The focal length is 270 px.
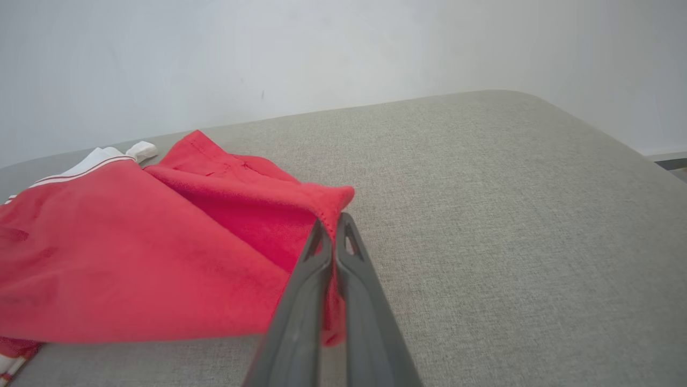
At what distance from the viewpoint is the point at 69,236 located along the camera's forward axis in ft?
0.607

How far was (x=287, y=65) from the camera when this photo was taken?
1.677ft

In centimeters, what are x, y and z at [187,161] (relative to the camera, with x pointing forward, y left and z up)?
(26.6, 16.6, 5.5)

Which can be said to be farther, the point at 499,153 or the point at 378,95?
the point at 378,95

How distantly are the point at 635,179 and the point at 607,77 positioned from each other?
1.659ft

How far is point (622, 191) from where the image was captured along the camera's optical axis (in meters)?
0.197

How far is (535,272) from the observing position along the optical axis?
0.512 feet

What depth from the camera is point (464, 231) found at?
0.184 meters

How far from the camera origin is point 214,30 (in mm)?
471

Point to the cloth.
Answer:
(252, 214)

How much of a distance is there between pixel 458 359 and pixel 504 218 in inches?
4.31

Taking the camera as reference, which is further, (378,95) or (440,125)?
(378,95)

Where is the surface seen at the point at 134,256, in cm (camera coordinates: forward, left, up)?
(17.1, 14.3, -2.8)

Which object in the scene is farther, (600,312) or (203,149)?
(203,149)

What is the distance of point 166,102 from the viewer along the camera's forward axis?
545 millimetres

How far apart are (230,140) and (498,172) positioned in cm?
31.5

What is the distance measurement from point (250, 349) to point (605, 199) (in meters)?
0.270

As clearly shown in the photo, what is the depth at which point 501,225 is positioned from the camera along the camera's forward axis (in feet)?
0.608
